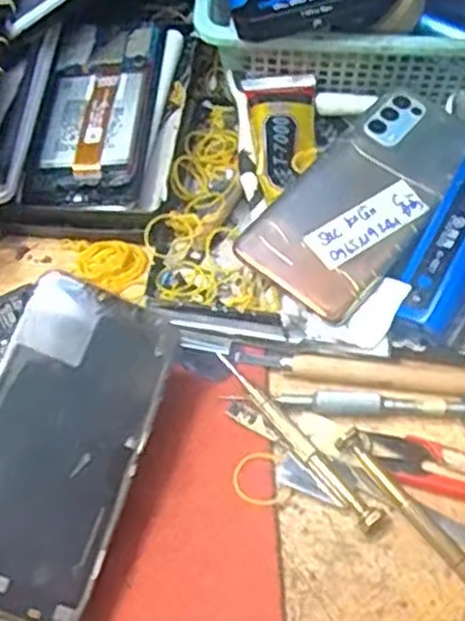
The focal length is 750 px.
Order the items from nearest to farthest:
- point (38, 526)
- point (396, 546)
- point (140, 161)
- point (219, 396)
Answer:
point (38, 526) < point (396, 546) < point (219, 396) < point (140, 161)

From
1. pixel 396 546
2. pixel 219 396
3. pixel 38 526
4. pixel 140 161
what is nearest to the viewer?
pixel 38 526

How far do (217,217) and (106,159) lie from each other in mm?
75

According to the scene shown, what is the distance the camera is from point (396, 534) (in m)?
0.356

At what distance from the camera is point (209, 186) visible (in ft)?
1.545

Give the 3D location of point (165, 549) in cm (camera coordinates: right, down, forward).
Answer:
(-3.1, 11.0, 34.7)

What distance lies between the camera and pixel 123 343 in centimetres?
35.8

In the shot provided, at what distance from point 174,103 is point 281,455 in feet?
0.788

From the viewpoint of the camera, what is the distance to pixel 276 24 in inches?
16.52

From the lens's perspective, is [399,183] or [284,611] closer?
[284,611]

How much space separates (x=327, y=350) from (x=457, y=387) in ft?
0.224

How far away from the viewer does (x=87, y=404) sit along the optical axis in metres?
0.342

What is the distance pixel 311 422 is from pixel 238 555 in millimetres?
76

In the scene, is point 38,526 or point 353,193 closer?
point 38,526

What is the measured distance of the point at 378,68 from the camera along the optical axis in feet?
1.519

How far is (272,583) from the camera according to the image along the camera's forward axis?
0.340 m

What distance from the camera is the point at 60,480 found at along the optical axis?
32.7 cm

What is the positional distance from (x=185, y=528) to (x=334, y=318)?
12.8 cm

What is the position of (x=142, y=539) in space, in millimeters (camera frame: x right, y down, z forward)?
(-42, 105, 347)

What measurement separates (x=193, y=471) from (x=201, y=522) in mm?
25

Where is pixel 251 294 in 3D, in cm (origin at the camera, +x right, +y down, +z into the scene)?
(1.1, -0.9, 42.5)

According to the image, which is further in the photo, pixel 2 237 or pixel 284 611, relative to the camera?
pixel 2 237

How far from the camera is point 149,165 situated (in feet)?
1.478
